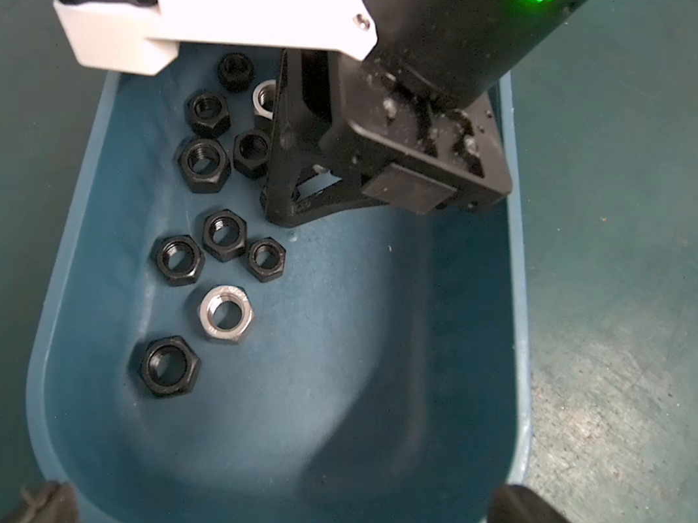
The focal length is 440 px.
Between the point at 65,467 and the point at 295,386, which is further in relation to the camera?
the point at 295,386

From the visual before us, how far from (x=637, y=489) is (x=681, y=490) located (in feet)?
0.07

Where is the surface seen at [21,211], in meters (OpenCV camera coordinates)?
(-0.163, -0.024, 0.196)

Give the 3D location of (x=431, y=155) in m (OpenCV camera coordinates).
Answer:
(0.024, -0.030, 0.138)

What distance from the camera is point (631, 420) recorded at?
23.1 cm

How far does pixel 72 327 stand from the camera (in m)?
0.14

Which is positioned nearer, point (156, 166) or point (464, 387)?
point (464, 387)

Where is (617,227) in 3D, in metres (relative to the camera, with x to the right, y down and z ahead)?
(0.142, -0.017, 0.263)

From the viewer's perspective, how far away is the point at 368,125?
124 mm

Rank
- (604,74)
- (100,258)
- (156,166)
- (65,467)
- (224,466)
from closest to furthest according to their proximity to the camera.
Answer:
(65,467) < (100,258) < (224,466) < (156,166) < (604,74)

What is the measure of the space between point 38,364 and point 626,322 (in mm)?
265

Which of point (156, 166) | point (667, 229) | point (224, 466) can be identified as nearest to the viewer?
point (224, 466)

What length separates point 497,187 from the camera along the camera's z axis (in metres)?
0.15

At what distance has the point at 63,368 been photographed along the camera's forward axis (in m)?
0.14

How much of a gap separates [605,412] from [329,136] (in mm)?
192

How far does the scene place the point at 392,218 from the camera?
234 millimetres

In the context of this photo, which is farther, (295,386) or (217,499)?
(295,386)

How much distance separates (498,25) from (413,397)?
5.71 inches

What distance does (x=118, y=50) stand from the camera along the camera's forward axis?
0.12 m

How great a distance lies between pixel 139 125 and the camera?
18.4 centimetres

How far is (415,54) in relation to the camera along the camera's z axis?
13.2 cm

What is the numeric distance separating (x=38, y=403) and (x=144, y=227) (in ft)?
0.31

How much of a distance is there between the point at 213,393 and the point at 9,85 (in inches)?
7.58
